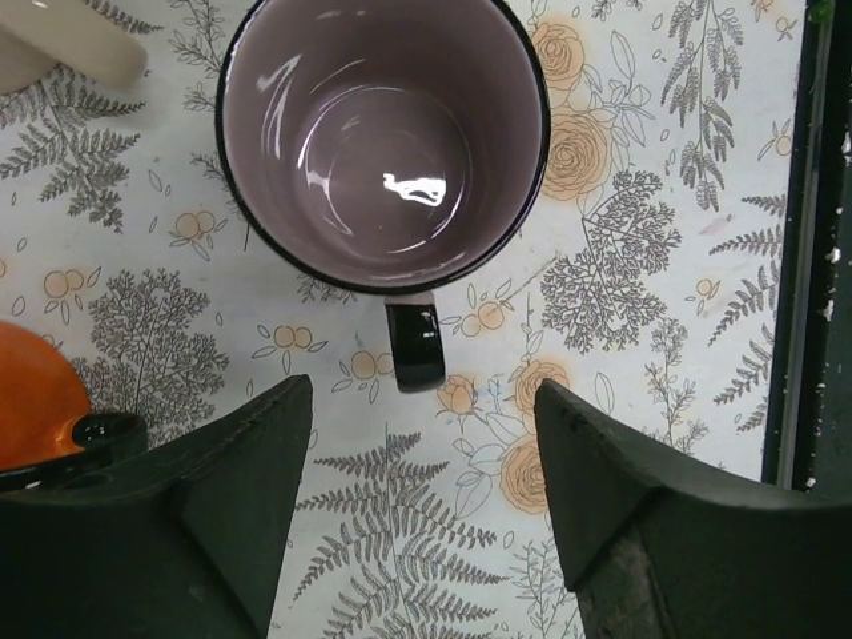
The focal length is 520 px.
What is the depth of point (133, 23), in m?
0.205
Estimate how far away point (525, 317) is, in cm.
23.5
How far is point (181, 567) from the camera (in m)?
0.071
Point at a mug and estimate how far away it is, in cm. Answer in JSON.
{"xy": [382, 125], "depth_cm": 21.4}
